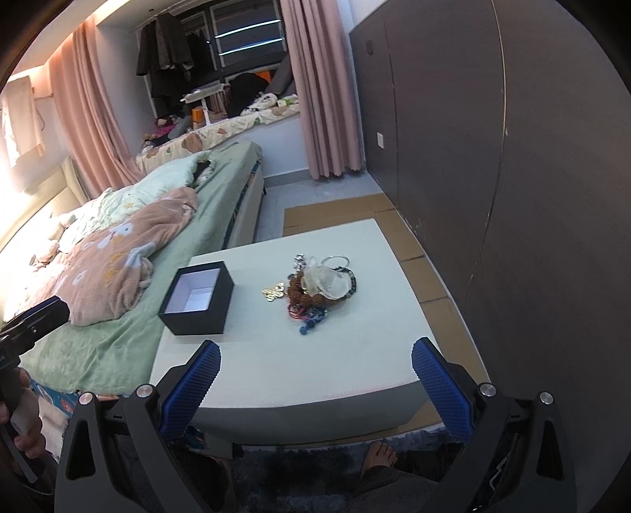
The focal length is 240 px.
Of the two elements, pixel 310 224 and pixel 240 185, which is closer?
pixel 240 185

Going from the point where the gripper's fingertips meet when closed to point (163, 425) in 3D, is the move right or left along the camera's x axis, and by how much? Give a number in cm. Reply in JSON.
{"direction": "left", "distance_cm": 5.0}

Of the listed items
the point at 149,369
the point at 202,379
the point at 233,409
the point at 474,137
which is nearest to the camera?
the point at 202,379

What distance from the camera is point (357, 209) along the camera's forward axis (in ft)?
4.736

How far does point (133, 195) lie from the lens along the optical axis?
89.5 cm

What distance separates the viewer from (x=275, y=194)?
181.6 cm

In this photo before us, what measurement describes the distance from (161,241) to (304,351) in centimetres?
56.5

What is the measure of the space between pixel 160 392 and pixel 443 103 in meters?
0.926

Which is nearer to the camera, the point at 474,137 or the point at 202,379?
the point at 202,379

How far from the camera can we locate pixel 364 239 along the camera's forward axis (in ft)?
1.570

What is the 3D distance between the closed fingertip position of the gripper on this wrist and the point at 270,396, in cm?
20.1

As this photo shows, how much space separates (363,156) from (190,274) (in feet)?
5.738

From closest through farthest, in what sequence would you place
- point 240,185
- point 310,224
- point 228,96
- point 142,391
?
point 142,391 < point 240,185 < point 310,224 < point 228,96

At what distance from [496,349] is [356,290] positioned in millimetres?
557

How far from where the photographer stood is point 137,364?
1.100 feet

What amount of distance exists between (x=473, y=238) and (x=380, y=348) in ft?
1.893

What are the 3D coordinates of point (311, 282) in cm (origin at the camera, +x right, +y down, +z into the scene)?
(-0.6, 1.8, 36.2)

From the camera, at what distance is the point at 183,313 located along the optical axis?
332 mm

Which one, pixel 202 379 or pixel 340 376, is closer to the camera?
pixel 202 379

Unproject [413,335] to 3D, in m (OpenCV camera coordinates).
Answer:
(0.134, 0.088, 0.303)

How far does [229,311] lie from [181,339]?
104 millimetres

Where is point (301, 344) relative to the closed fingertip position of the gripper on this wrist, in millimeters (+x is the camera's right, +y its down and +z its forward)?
(-21, 67, 203)

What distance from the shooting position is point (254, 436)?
0.418m

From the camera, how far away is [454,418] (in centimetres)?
6.3

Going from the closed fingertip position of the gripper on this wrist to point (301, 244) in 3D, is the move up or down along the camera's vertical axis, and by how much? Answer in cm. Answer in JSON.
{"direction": "up", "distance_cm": 9.0}

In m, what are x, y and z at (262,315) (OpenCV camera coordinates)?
(-0.085, 0.073, 0.382)

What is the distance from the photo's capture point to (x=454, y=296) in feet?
2.717
